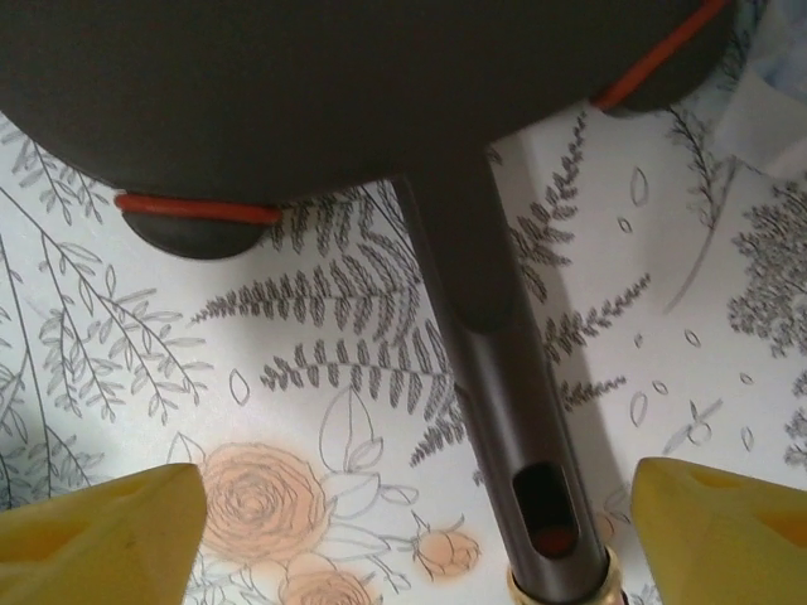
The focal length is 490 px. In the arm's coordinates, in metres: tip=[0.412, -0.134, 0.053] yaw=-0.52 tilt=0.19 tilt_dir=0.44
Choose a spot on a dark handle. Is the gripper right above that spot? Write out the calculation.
Dark handle: at (449, 195)
Spot straight below the gripper: (400, 396)
Error right in the image ≈ 0.009 m
Error up in the image ≈ 0.052 m
Image right, in the arm's axes = (cos(yaw), sin(yaw)) = (cos(-0.52), sin(-0.52)) = (0.868, -0.497)
Image up, in the arm's axes = (-sin(yaw), cos(yaw)) = (0.497, 0.868)
Move = error right * image right + error up * image up = 0.009 * (0.868, -0.497) + 0.052 * (0.497, 0.868) = (0.034, 0.041) m
New position = tip + move = (0.412, -0.134) + (0.034, 0.041) = (0.446, -0.093) m
Length of the move = sqrt(0.034^2 + 0.041^2) = 0.053 m
Lined up (within 0.02 m)? 0.053 >= 0.02, so no
